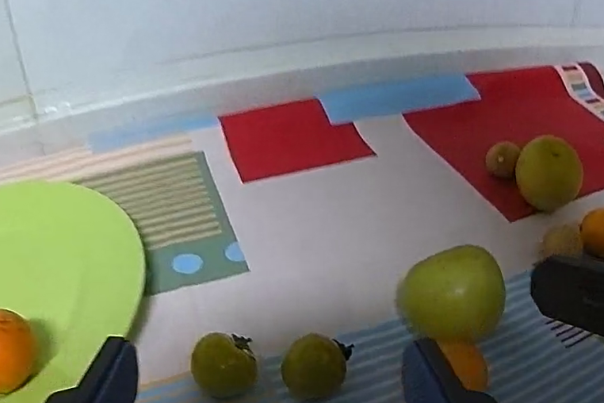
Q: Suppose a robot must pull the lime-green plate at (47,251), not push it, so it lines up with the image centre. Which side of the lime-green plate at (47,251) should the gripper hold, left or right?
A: right
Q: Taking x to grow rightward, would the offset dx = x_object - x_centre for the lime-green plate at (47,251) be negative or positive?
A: negative
